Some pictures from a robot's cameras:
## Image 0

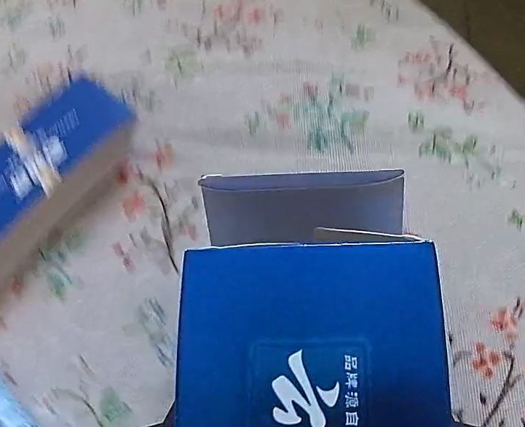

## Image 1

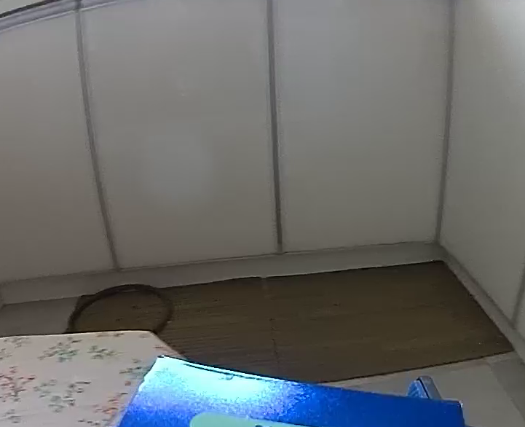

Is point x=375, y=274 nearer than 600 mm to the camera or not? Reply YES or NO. NO
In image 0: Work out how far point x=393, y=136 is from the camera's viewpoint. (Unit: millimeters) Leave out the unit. 177
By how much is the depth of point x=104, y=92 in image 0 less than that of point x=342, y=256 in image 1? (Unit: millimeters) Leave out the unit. 905
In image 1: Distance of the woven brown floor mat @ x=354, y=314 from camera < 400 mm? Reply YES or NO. NO
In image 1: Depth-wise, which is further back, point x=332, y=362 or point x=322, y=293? point x=322, y=293
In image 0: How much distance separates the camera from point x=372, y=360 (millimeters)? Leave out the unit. 79
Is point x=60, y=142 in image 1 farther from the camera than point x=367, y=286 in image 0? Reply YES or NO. YES
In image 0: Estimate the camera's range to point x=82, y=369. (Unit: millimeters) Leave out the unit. 141
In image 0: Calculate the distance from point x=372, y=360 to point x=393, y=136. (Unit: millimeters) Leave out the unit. 119
